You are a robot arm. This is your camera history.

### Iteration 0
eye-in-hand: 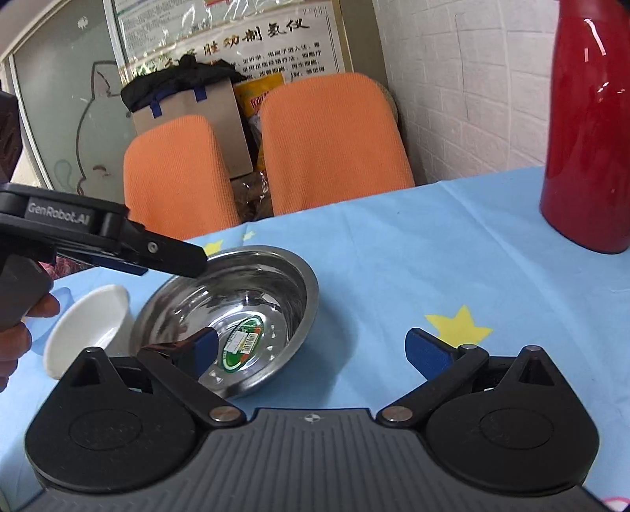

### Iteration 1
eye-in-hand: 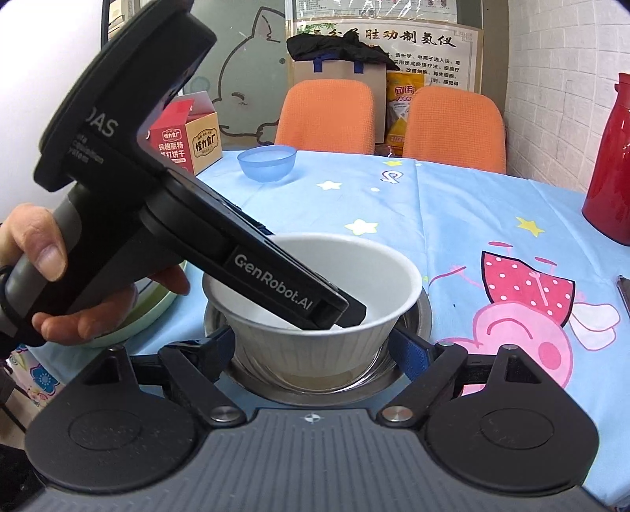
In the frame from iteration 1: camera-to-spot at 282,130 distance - 102.4 cm.
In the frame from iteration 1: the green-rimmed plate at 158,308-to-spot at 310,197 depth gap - 19.5 cm.
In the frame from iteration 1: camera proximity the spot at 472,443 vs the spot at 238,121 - The spot at 472,443.
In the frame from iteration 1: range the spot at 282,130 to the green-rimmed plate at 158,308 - 95.0 cm.
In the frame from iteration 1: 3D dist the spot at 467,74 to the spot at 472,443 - 155.1 cm.
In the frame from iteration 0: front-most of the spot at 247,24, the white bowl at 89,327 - The white bowl at 89,327.
